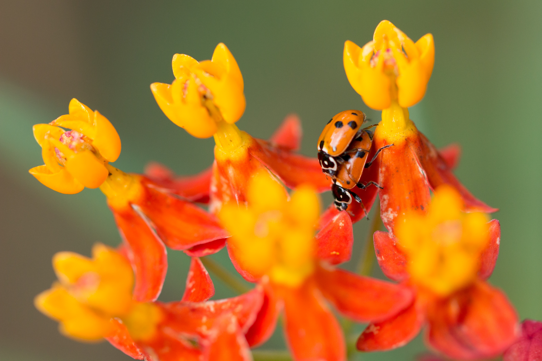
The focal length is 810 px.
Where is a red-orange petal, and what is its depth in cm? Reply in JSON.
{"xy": [211, 311], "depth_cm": 4.8}
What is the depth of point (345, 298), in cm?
4.7
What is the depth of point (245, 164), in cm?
5.6
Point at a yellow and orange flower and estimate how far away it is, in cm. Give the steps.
Pixel: (396, 129)
Edges: (382, 21), (411, 208)
Size in pixels = sqrt((411 - 382)^2 + (208 - 21)^2) = 189 px
True size: about 1.2 cm
Distance = focal length * true size / size in pixels = 810 * 1.2 / 189 = 5.1 cm
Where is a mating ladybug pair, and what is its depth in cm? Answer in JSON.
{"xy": [346, 154], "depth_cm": 5.5}
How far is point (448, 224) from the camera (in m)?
0.044
